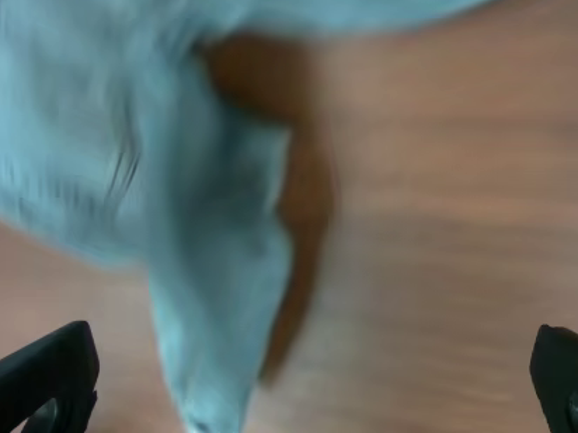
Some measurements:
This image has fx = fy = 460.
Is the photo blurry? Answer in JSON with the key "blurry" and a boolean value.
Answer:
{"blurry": true}
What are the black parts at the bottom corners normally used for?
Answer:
They are gripper fingers, used for grasping and holding objects.
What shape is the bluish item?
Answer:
Irregular and crumpled
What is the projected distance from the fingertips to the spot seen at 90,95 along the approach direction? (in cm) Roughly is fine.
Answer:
22
